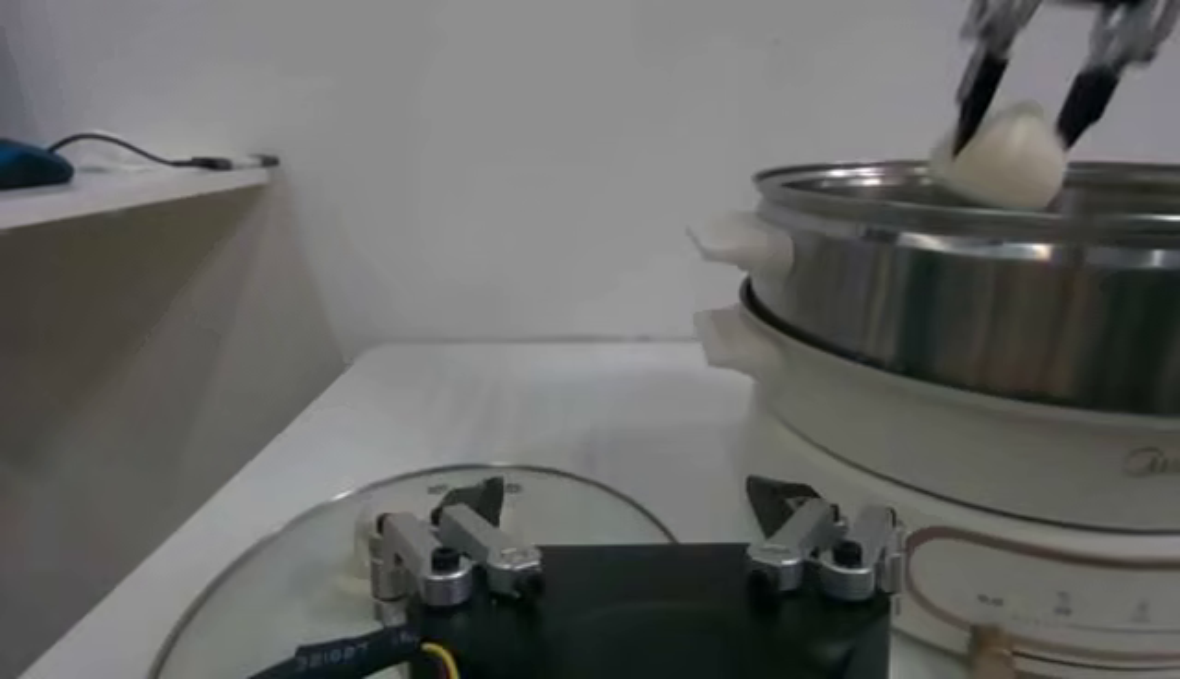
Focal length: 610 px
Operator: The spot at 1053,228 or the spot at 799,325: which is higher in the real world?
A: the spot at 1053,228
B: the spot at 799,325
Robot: A
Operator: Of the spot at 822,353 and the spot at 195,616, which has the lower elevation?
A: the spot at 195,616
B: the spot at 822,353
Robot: A
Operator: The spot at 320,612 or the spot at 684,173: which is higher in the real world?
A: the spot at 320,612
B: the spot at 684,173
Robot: B
